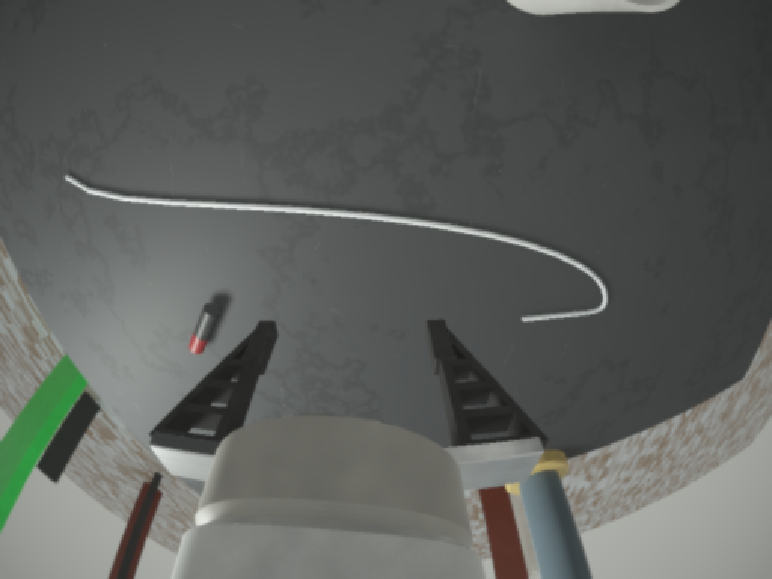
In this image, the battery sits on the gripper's left.
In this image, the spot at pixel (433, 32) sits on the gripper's right.
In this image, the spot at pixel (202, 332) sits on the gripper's left.
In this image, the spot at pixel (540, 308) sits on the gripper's right.
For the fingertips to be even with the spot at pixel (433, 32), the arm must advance 9 cm.
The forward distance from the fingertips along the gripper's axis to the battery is 9 cm.
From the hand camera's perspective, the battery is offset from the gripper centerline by 6 cm down.
